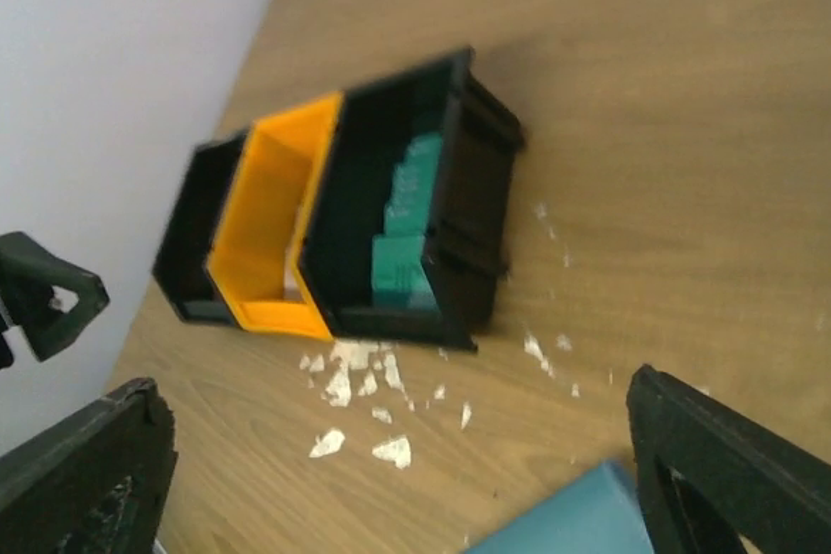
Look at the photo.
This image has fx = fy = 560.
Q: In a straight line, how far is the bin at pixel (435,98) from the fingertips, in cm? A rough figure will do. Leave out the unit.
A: 32
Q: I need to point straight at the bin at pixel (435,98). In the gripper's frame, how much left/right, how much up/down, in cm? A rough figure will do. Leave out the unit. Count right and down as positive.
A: (3, 3)
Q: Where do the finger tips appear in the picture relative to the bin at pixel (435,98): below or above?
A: below
